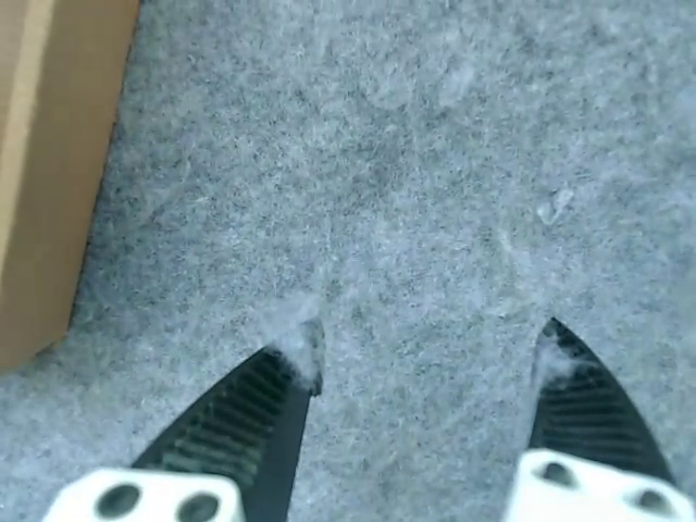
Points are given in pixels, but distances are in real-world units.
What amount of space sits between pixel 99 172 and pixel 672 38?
16.9cm

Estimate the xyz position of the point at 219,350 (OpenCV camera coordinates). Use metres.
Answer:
(-0.043, 0.030, 0.163)

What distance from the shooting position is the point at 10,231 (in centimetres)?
11.6

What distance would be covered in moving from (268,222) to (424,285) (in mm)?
53

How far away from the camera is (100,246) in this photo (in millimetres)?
158

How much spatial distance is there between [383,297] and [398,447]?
0.053 meters

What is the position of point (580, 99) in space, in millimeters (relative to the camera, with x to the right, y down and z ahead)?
(66, -46, 139)

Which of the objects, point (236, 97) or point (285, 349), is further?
point (236, 97)

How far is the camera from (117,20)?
0.132 metres

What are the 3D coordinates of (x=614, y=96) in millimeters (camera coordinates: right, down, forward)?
(75, -46, 139)

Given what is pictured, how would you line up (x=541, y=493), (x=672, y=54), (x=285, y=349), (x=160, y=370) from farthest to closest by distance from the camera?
1. (x=160, y=370)
2. (x=672, y=54)
3. (x=285, y=349)
4. (x=541, y=493)

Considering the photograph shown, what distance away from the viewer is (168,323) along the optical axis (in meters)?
0.162

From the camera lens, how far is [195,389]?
6.56 inches

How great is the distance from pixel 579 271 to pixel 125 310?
5.70 inches

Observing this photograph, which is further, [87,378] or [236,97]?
[87,378]

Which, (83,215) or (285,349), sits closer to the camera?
(285,349)

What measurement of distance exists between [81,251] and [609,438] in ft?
0.493

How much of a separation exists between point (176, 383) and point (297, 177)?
3.19 inches

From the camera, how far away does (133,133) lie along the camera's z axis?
150 millimetres

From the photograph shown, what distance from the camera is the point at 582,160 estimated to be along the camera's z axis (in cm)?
14.3

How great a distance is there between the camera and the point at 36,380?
6.69 inches

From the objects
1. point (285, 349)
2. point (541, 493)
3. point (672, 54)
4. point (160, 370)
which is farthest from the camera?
point (160, 370)

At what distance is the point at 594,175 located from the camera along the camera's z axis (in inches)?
5.65
